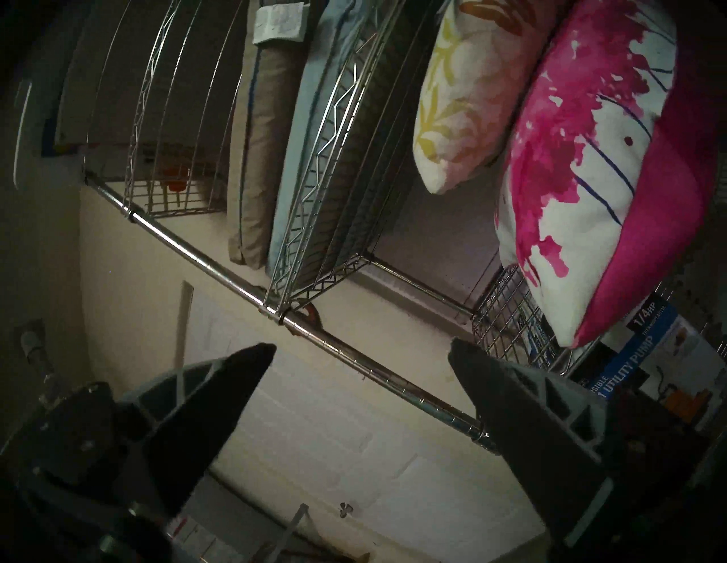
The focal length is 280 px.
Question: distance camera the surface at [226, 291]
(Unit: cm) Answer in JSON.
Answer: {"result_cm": 112.8}

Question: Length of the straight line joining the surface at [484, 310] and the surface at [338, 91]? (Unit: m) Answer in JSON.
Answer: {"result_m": 0.668}

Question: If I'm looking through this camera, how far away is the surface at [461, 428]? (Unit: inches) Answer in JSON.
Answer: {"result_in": 13.8}

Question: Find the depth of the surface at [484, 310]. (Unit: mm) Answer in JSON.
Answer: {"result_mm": 757}

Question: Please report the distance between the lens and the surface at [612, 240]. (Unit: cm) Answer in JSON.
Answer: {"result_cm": 12.1}

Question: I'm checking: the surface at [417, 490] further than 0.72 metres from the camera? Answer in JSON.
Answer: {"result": true}

